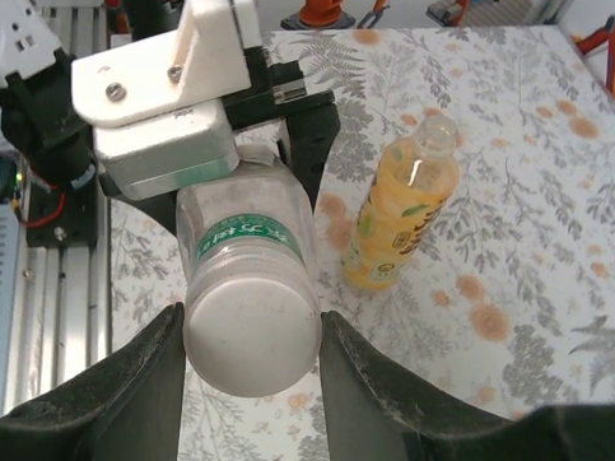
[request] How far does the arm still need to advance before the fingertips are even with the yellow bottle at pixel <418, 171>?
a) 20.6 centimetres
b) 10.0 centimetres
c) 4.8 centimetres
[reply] a) 20.6 centimetres
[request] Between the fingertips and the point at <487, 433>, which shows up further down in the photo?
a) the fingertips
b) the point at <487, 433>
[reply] b) the point at <487, 433>
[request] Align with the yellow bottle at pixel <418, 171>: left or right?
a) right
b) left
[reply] a) right
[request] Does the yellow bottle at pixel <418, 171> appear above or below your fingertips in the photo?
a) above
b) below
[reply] a) above
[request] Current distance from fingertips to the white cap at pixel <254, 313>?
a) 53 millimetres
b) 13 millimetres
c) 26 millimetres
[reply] b) 13 millimetres
